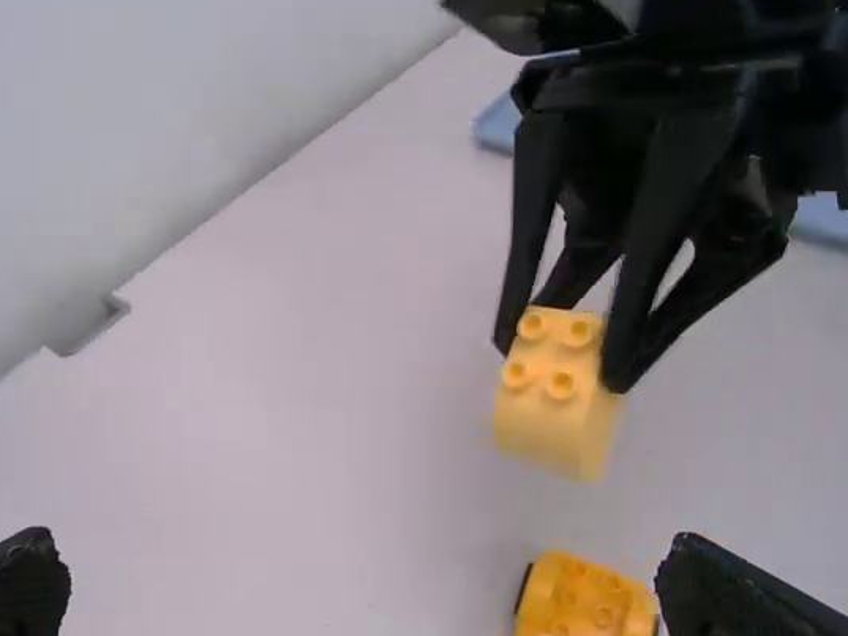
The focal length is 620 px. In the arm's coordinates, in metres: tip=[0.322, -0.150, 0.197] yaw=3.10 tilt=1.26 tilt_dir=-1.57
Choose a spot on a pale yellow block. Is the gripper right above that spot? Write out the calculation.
Pale yellow block: at (555, 419)
Spot straight below the gripper: below the picture
Gap right in the picture ≈ 0.048 m
Gap up in the picture ≈ 0.066 m
Picture right, in the arm's axes = (cos(yaw), sin(yaw)) = (cos(3.10), sin(3.10)) = (-0.999, 0.042)
Picture up, in the arm's axes = (-sin(yaw), cos(yaw)) = (-0.042, -0.999)
Move = gap right × picture right + gap up × picture up = 0.048 × (-0.999, 0.042) + 0.066 × (-0.042, -0.999) = (-0.051, -0.064) m
New position = tip + move = (0.322, -0.150) + (-0.051, -0.064) = (0.271, -0.214) m
Length of the move = √((-0.051)² + (-0.064)²) = 0.082 m
Lined up (within 0.02 m)? 0.082 ≥ 0.02, so no
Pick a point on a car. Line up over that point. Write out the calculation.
Car: at (586, 621)
Spot straight below the gripper: below the picture
Gap right in the picture ≈ 0.072 m
Gap up in the picture ≈ 0.067 m
Picture right, in the arm's axes = (cos(yaw), sin(yaw)) = (cos(3.10), sin(3.10)) = (-0.999, 0.042)
Picture up, in the arm's axes = (-sin(yaw), cos(yaw)) = (-0.042, -0.999)
Move = gap right × picture right + gap up × picture up = 0.072 × (-0.999, 0.042) + 0.067 × (-0.042, -0.999) = (-0.075, -0.064) m
New position = tip + move = (0.322, -0.150) + (-0.075, -0.064) = (0.247, -0.214) m
Length of the move = √((-0.075)² + (-0.064)²) = 0.099 m
Lined up before moving (within 0.02 m)? 0.099 ≥ 0.02, so no
